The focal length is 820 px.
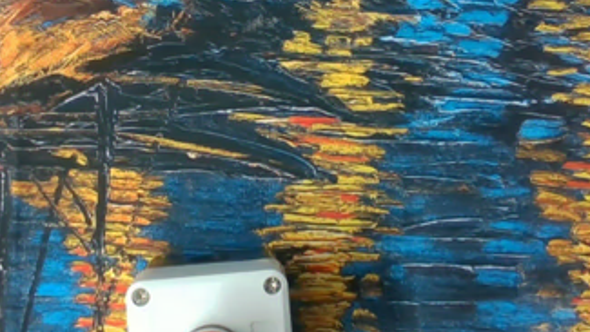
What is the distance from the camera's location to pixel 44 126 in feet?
1.27

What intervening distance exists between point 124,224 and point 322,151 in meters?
0.10

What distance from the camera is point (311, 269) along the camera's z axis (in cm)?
39.8

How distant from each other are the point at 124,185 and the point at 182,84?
0.06 meters

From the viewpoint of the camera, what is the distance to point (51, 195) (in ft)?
1.27

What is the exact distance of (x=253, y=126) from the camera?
39.3 cm

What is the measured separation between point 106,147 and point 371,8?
144mm

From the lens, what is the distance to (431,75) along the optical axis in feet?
1.31

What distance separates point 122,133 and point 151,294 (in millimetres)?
92

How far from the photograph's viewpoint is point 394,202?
40.0 centimetres

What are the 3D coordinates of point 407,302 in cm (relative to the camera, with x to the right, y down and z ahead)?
(5.4, 6.5, 40.2)

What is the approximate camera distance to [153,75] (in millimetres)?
389

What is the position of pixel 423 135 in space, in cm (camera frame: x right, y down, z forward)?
(6.2, -1.5, 39.9)

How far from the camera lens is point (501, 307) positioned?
406mm

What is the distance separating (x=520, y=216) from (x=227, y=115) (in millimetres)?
149

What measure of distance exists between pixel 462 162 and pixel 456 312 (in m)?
0.07

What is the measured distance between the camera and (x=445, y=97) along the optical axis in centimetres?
39.9

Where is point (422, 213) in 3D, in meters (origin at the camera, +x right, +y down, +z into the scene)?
(0.061, 0.023, 0.401)
